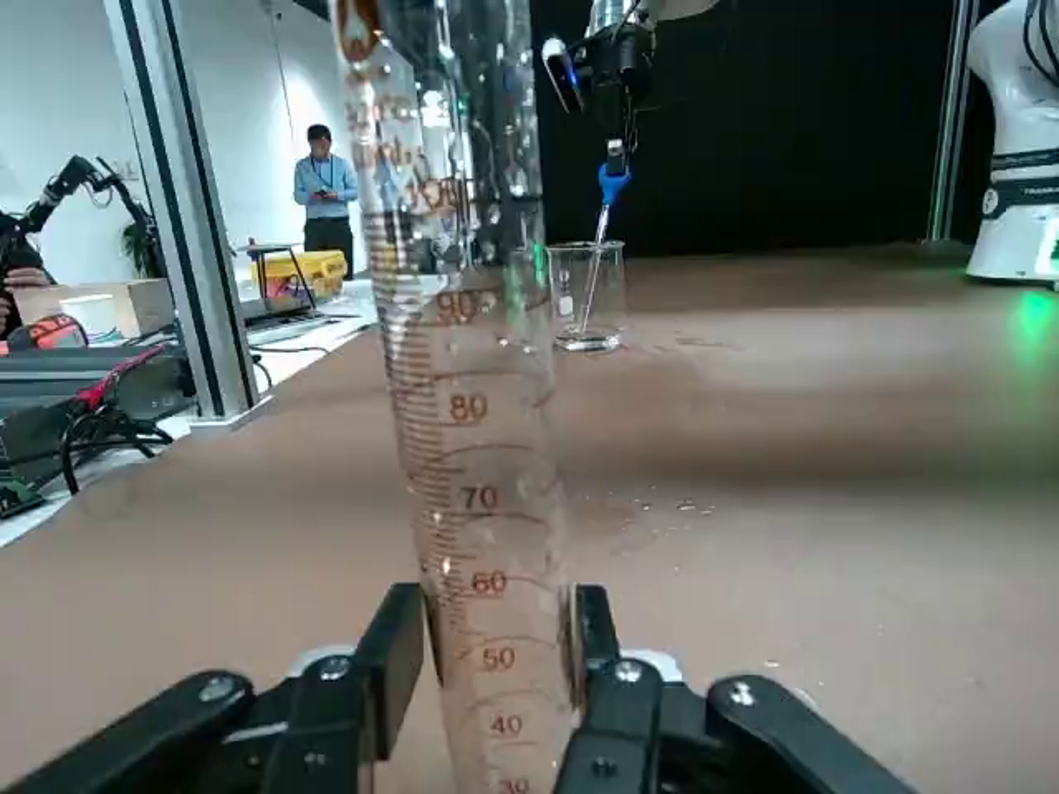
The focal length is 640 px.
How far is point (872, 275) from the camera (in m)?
1.12
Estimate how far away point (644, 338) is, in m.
0.80
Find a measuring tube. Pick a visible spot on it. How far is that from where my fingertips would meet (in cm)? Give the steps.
Where the fingertips would meet: at (498, 614), depth ≈ 15.6 cm
Measuring tube: at (436, 73), depth ≈ 9.0 cm
Forward = object depth - fingertip depth = 9.0 - 15.6 = -6.6 cm
Right of the fingertips ≈ -0.5 cm
Down from the fingertips ≈ -9.8 cm
Straight-line distance = sqrt(forward^2 + right^2 + down^2) = sqrt((-6.6)^2 + (-0.5)^2 + (-9.8)^2) = 11.8 cm
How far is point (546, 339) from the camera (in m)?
0.11
